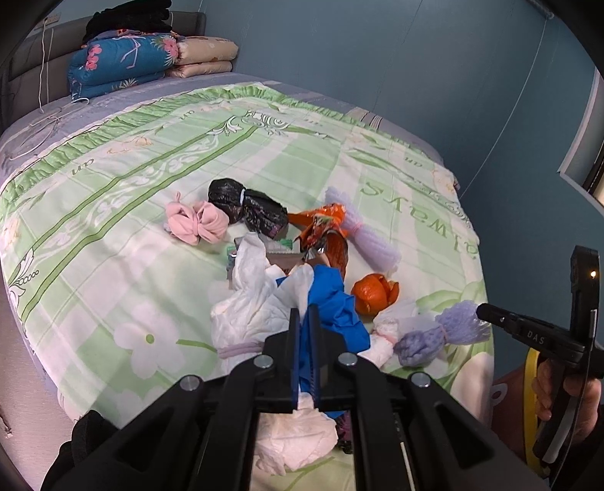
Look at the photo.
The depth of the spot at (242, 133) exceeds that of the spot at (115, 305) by 35.8cm.
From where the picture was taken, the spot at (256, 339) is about 12.8cm away.
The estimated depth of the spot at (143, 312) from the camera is 18.5cm.
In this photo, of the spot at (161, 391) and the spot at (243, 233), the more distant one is the spot at (243, 233).
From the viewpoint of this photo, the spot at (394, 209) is 45.8cm away.
